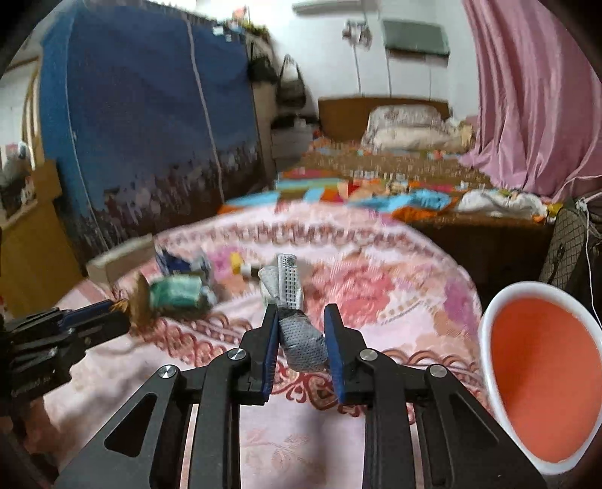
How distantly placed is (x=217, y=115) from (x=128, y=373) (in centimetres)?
140.3

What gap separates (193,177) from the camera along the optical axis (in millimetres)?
1045

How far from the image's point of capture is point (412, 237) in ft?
0.878

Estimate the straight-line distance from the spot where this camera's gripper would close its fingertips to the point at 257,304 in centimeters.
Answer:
8.2

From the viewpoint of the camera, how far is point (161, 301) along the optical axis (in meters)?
0.182

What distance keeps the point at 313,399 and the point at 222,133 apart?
1.455 metres

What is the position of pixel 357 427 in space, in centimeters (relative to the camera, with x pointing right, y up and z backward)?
(3.1, -9.4, -9.4)

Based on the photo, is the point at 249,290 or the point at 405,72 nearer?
the point at 249,290

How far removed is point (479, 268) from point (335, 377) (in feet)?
2.461

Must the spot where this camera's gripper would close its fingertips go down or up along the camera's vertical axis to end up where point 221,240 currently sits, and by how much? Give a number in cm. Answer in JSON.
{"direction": "up", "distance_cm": 5.1}

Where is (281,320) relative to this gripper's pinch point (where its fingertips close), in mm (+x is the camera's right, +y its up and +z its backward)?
(-9, 3, 19)

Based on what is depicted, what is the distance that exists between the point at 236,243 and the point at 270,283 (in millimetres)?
159

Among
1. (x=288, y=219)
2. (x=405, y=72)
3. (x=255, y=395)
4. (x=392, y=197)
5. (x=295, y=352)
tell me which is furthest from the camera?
(x=405, y=72)

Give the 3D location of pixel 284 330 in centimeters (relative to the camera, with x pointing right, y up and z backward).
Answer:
(-0.7, -3.8, -10.6)

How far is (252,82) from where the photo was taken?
1.526 metres

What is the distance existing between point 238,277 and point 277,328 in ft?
0.469

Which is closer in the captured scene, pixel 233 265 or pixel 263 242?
pixel 233 265

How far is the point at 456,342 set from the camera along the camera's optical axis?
13.3cm

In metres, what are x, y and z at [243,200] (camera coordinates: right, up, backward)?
(-0.171, 0.157, -0.697)

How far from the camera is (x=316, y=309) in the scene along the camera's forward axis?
0.194 meters

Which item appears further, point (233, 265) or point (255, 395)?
point (233, 265)

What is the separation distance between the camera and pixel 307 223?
0.298 meters

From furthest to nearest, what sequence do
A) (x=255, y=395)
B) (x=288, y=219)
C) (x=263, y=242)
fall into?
(x=288, y=219), (x=263, y=242), (x=255, y=395)

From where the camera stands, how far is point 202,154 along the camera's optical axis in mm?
1083

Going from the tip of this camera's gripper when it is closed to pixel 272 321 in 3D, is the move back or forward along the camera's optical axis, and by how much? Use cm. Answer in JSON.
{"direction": "back", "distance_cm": 2.7}

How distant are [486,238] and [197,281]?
731 mm

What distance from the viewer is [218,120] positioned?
1.171 m
